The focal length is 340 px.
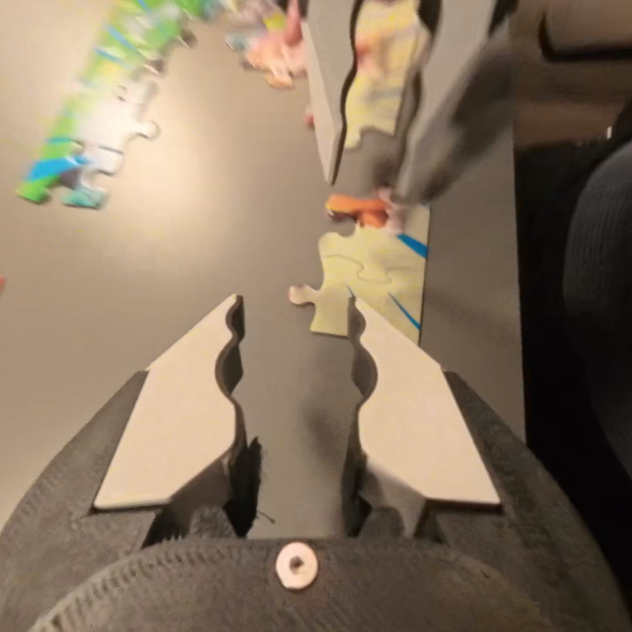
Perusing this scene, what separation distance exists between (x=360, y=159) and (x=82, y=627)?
0.23 metres

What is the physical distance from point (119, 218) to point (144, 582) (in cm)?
21.8

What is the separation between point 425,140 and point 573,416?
206 millimetres

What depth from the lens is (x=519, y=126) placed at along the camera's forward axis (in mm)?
1090

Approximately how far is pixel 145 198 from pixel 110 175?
0.03 meters

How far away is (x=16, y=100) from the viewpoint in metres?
0.25

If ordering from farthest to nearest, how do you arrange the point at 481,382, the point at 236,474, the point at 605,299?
1. the point at 605,299
2. the point at 481,382
3. the point at 236,474

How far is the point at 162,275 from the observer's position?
0.20 metres

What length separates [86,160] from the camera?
22.7 cm

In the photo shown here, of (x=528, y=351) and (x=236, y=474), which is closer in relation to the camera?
(x=236, y=474)

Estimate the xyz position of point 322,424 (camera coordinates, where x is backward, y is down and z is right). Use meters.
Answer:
(-0.167, 0.055, 0.002)

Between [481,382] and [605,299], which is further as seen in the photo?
[605,299]

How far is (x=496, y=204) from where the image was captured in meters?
0.21

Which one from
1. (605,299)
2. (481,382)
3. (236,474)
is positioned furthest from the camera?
(605,299)

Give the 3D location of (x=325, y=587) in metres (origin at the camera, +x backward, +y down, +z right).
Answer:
(-0.046, 0.039, 0.001)

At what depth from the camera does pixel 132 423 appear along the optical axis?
7.4cm

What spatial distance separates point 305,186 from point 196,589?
0.682 feet

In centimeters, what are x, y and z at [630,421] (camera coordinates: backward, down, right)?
(-20.5, 6.3, 18.4)

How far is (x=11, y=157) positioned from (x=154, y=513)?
28.9 cm

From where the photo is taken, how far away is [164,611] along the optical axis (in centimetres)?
4.2

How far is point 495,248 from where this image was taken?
0.648ft

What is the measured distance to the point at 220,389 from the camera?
0.279 ft
